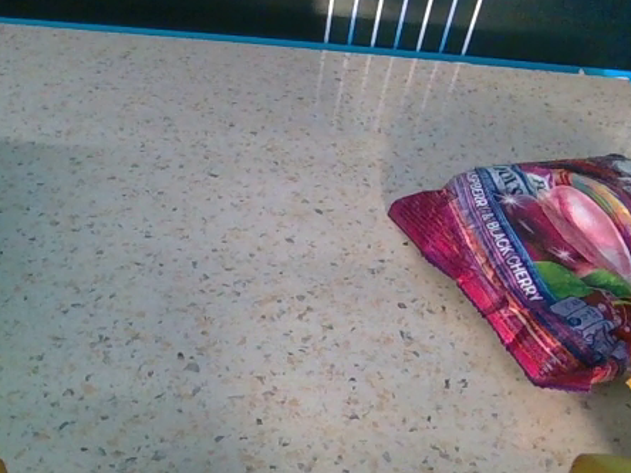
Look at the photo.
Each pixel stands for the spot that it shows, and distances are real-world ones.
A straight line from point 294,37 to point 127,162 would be 21.2 cm long.
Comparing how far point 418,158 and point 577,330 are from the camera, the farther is point 418,158.
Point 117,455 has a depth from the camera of 16.9 cm.
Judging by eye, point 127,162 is 28.4 cm from the camera.
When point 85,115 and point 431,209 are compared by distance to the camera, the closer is point 431,209.
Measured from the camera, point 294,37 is 44.3 cm away.
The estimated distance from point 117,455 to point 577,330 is 16.3 cm.
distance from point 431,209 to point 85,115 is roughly 19.9 cm
